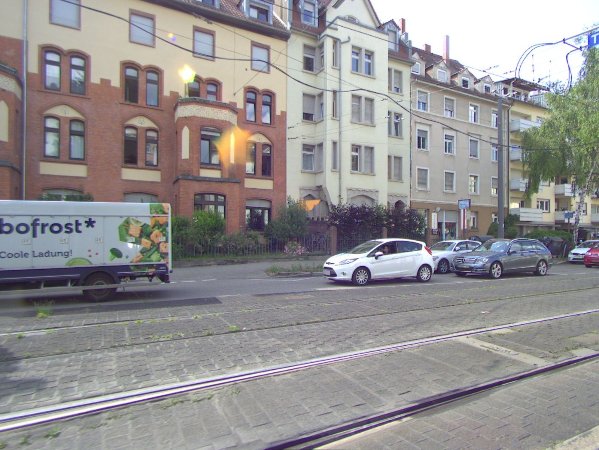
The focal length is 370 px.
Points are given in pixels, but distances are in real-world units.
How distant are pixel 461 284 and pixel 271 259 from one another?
9.70m

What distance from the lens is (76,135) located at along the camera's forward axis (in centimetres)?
2050

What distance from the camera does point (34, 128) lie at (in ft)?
63.2

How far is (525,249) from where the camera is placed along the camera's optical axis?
1417 centimetres

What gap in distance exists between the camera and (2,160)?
1708cm

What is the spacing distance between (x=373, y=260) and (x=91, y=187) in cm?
1639

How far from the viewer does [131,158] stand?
1002 inches

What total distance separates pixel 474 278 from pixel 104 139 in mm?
19558

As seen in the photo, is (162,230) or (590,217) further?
(590,217)

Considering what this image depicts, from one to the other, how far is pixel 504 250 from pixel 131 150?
23.5 meters

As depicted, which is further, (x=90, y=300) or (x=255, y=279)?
(x=255, y=279)

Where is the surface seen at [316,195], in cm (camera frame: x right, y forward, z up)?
(121, 2637, 204)

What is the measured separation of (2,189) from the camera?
56.0 ft

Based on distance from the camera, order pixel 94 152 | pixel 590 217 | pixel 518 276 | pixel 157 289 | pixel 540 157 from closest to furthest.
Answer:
pixel 157 289 → pixel 518 276 → pixel 94 152 → pixel 540 157 → pixel 590 217

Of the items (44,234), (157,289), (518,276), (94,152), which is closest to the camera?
(44,234)

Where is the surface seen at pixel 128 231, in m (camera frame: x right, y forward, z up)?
(-4.05, 8.93, -0.14)

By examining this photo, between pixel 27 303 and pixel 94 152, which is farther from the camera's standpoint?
pixel 94 152

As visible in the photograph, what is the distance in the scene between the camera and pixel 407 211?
22.9 m

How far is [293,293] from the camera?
29.5 feet

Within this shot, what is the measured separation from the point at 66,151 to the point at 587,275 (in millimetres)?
23996

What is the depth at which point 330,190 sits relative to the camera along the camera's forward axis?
25.2 metres

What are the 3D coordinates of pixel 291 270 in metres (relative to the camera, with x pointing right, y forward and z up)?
(-0.30, 14.84, -1.74)

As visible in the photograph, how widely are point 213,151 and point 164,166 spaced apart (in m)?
4.86
